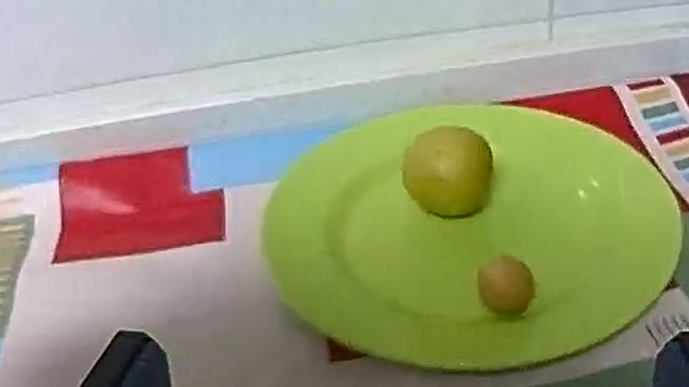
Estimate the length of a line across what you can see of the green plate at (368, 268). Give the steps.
Actual span ~ 21.4 cm
Opposite edges: (262, 238), (680, 238)
Span in pixels = 680 - 262 = 418 px
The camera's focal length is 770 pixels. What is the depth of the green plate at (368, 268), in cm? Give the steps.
Depth = focal length * actual span / span in pixels = 770 * 21.4 / 418 = 39.4 cm
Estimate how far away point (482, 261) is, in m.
0.39
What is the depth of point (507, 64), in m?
0.50
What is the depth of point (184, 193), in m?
0.45
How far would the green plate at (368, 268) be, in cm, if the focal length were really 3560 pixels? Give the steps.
Depth = focal length * actual span / span in pixels = 3560 * 21.4 / 418 = 182.3 cm
